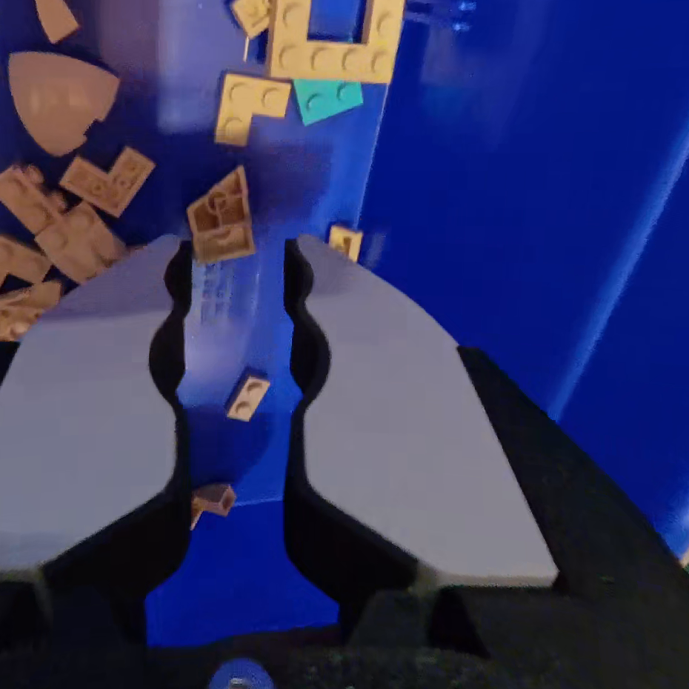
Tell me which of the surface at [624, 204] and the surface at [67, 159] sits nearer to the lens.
surface at [624, 204]

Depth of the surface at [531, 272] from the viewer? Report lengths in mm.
120

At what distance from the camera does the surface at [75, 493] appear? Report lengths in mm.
68

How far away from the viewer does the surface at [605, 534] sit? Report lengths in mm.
77

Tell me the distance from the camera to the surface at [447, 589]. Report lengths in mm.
68

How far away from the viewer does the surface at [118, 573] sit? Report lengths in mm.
68

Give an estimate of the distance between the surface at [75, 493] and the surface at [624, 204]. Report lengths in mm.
92

